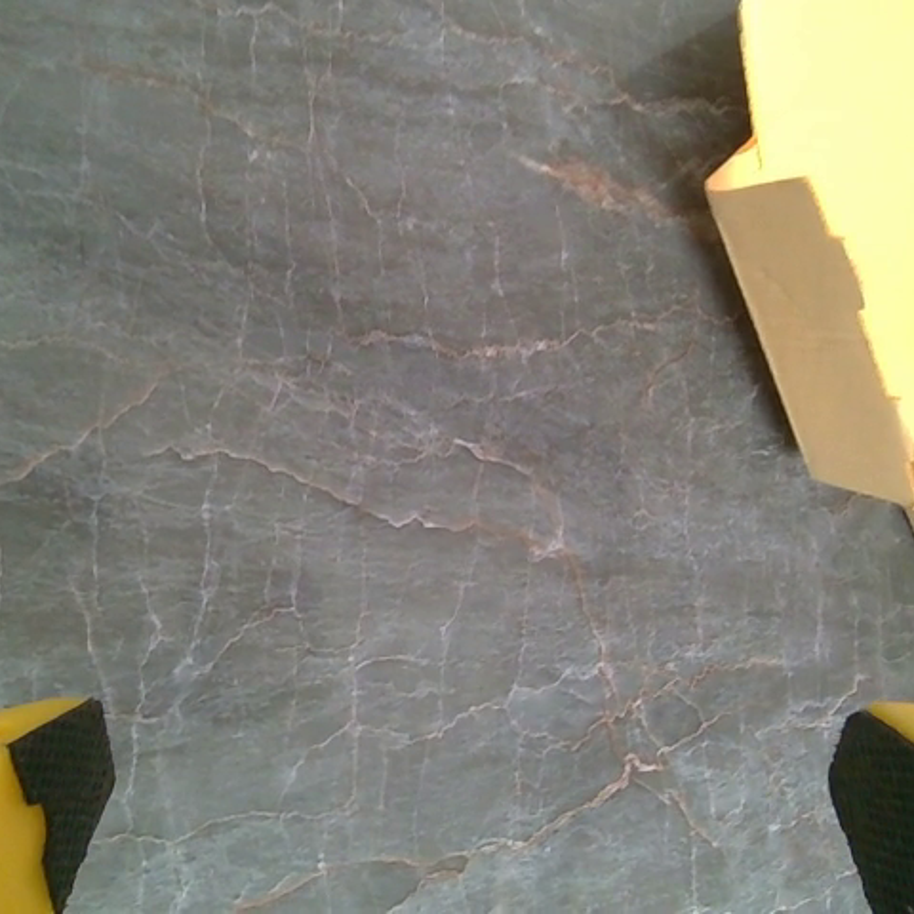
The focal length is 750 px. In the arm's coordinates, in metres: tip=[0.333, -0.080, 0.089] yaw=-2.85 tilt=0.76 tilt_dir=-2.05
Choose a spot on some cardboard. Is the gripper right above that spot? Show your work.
Cardboard: at (909, 119)
Where the gripper would land: (279, 644)
Gap right in the picture: about 0.238 m
Gap up in the picture: about 0.173 m
Picture right, in the arm's axes = (cos(yaw), sin(yaw)) = (cos(-2.85), sin(-2.85)) = (-0.958, -0.287)
Picture up, in the arm's axes = (-sin(yaw), cos(yaw)) = (0.287, -0.958)
Move = gap right * picture right + gap up * picture up = 0.238 * (-0.958, -0.287) + 0.173 * (0.287, -0.958) = (-0.178, -0.234) m
New position = tip + move = (0.333, -0.080) + (-0.178, -0.234) = (0.155, -0.314) m
Length of the move = sqrt((-0.178)^2 + (-0.234)^2) = 0.294 m
Lined up (within 0.02 m)? 0.294 >= 0.02, so no
